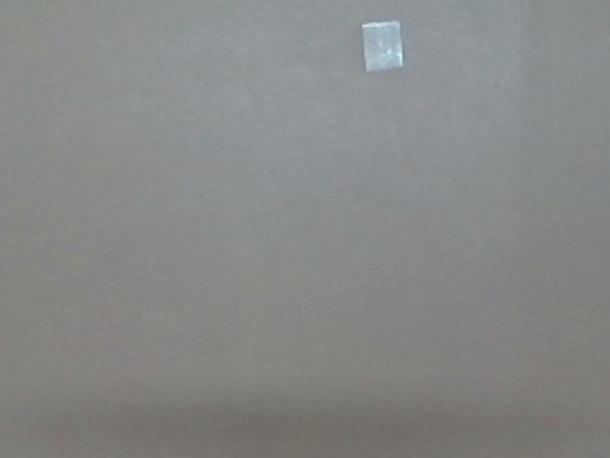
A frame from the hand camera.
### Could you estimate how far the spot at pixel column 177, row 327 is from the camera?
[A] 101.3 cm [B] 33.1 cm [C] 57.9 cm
C

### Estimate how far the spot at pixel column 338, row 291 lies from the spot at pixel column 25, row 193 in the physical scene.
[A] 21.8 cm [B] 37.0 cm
A

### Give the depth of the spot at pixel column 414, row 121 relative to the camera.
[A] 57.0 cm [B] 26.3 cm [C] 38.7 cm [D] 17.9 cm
A

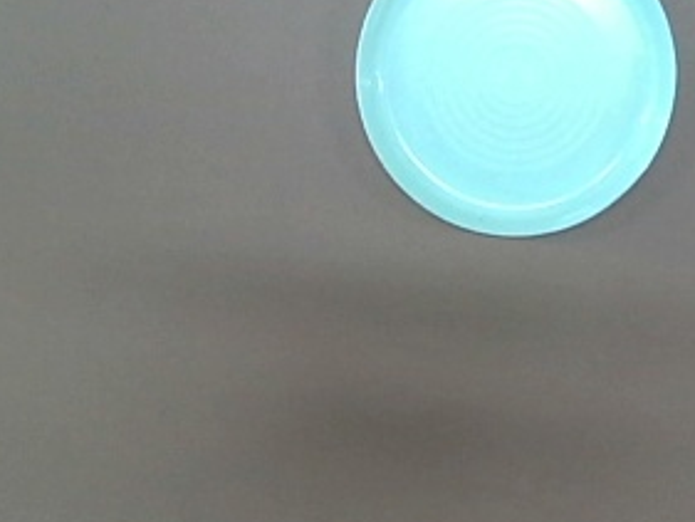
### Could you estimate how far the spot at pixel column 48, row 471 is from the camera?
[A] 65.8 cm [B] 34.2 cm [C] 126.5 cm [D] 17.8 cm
A

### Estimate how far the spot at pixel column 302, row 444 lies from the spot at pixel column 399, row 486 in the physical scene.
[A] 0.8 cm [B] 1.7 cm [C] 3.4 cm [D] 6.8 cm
D

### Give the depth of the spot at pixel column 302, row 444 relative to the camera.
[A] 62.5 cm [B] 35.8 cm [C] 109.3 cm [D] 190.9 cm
A

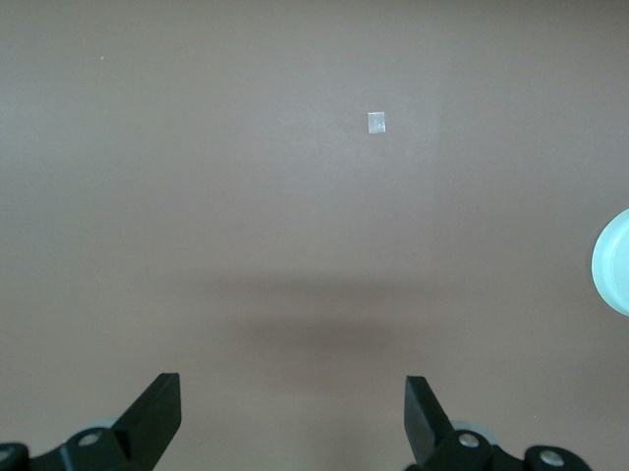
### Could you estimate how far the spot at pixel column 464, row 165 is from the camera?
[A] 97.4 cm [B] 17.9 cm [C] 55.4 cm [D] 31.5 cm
C

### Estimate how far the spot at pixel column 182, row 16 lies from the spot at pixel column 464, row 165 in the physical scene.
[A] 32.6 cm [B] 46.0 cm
B

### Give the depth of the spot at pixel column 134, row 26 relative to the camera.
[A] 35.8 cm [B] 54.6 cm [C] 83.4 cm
B

